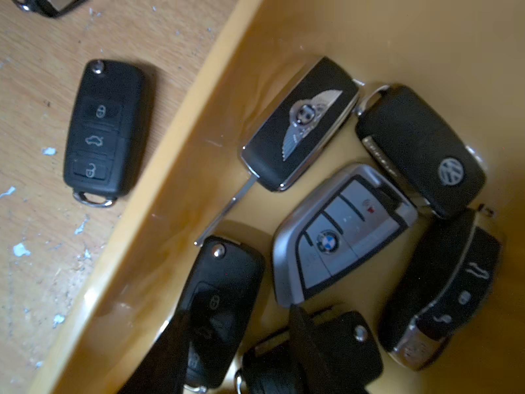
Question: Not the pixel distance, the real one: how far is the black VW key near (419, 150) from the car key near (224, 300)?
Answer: Around 11.3 cm.

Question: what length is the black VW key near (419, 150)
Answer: Best guess, 6.4 cm.

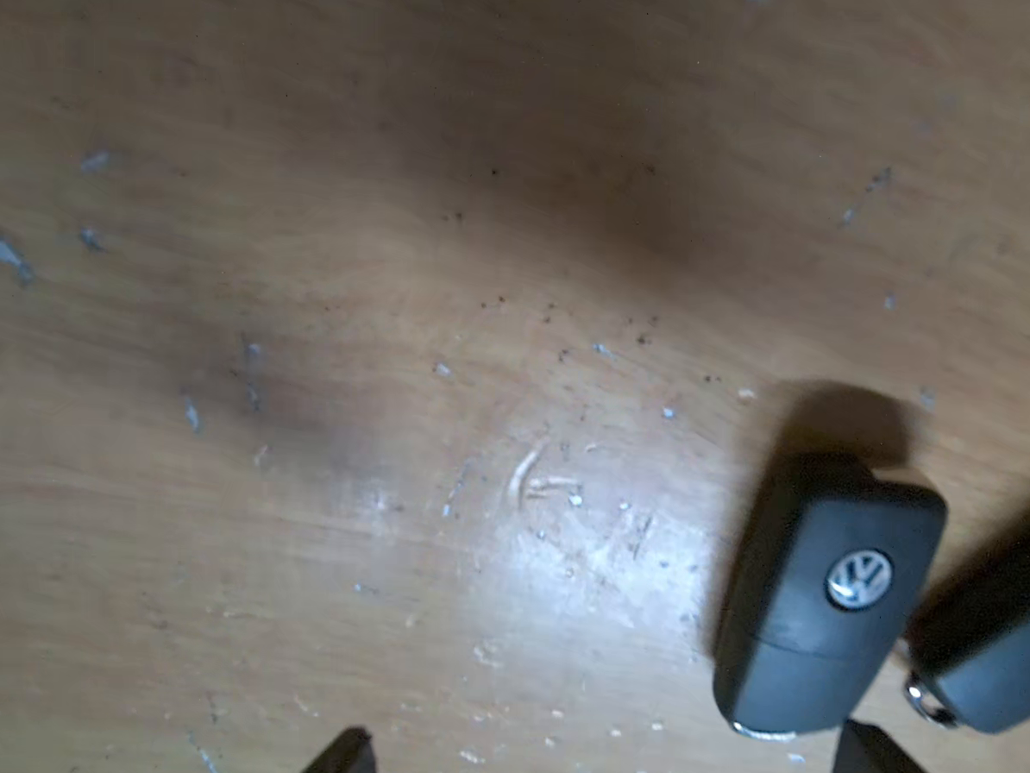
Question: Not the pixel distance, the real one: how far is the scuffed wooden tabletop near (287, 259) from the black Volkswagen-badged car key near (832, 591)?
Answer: Around 11.3 cm.

